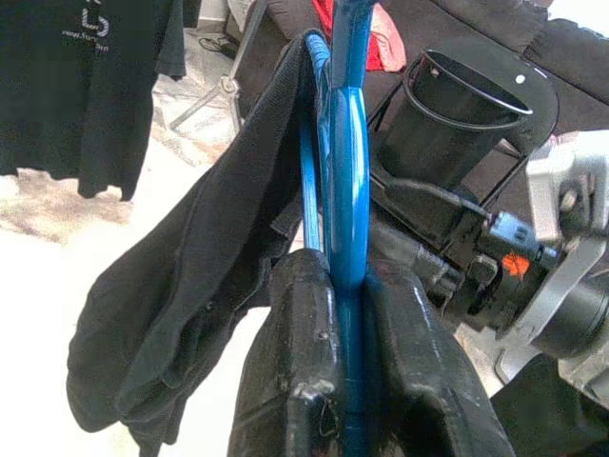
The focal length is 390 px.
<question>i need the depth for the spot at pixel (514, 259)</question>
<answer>18.0cm</answer>
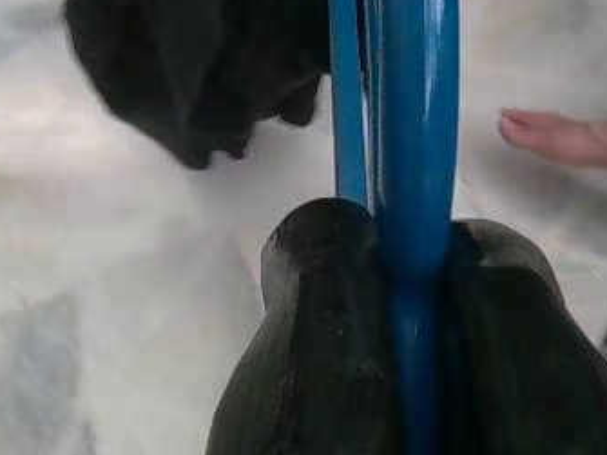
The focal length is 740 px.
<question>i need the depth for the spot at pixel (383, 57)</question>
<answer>7.7cm</answer>
